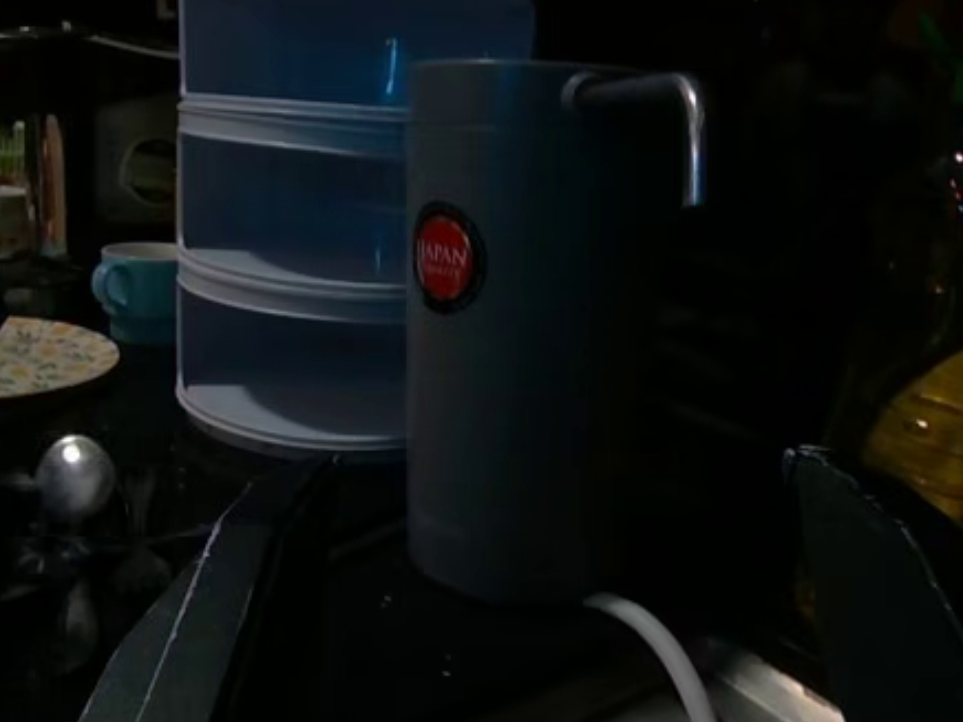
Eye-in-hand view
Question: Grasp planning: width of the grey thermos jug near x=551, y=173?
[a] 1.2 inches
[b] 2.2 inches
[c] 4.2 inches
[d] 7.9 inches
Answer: [c] 4.2 inches

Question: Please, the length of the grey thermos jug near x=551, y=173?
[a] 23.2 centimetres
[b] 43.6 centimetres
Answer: [a] 23.2 centimetres

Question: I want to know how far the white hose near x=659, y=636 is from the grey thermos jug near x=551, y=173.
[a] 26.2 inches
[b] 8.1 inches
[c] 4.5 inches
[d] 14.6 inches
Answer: [b] 8.1 inches

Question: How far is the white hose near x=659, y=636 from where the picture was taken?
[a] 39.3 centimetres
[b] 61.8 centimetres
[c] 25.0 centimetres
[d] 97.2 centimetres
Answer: [a] 39.3 centimetres

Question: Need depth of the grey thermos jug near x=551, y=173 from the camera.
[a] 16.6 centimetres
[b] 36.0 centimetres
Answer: [b] 36.0 centimetres

